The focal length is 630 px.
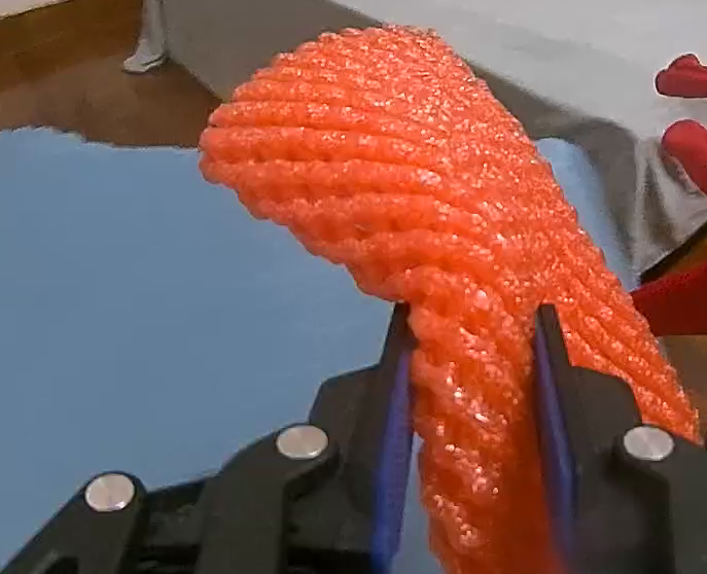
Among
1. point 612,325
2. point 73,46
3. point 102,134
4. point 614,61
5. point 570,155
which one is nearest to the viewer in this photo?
point 612,325

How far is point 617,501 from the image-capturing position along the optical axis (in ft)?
0.236

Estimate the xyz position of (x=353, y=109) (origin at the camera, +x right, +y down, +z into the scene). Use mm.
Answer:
(0, -37, 131)

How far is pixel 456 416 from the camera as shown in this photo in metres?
0.098

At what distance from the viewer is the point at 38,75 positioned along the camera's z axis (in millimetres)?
1978

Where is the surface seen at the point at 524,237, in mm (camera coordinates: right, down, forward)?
(35, -10, 127)

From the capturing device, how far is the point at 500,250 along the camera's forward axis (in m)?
0.116

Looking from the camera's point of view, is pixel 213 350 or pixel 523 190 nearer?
pixel 523 190

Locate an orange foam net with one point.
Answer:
(429, 209)

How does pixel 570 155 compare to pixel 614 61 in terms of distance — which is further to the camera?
pixel 614 61

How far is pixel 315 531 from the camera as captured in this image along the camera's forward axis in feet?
0.242

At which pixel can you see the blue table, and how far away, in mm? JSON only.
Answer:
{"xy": [59, 322], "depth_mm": 407}

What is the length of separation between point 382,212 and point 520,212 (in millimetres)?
34

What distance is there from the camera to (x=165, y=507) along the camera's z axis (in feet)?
0.261

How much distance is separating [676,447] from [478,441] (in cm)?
3.3

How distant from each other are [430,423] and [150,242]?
41.3 centimetres

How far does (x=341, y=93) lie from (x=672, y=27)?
1.167 meters

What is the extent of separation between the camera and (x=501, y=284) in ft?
0.362

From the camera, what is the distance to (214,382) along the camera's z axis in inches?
14.71
